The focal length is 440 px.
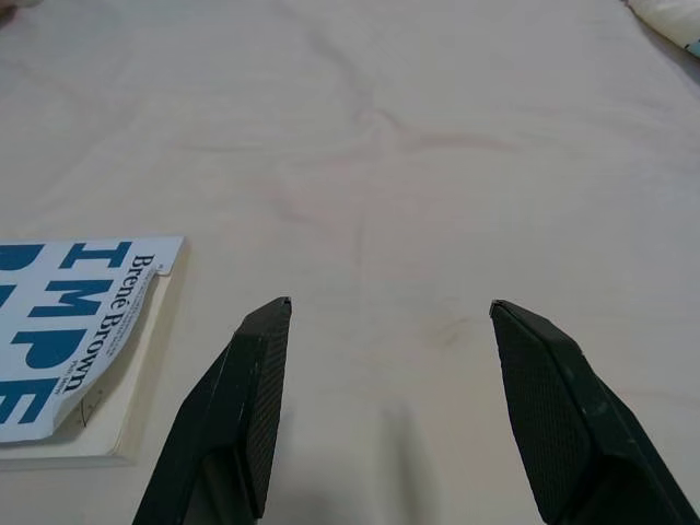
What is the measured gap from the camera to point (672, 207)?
28.8cm

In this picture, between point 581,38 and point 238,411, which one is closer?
point 238,411

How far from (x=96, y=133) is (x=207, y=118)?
92mm

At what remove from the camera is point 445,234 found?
0.925ft

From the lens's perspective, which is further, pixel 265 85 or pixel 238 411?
pixel 265 85

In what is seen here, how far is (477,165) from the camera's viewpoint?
0.327m

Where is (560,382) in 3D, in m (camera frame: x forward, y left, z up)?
(0.075, -0.035, -0.021)

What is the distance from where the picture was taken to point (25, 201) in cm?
31.8

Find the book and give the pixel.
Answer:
(67,328)

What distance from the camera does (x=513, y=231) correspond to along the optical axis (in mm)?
281

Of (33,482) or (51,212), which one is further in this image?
(51,212)

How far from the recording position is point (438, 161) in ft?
1.090

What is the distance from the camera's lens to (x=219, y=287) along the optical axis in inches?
10.31

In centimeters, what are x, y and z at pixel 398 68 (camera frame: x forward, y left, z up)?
(43.0, -4.7, 18.3)

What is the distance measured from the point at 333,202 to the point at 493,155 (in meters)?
0.128

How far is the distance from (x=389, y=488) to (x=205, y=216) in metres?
0.205

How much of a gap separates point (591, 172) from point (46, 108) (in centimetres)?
46.3

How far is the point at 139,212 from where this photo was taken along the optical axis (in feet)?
1.003
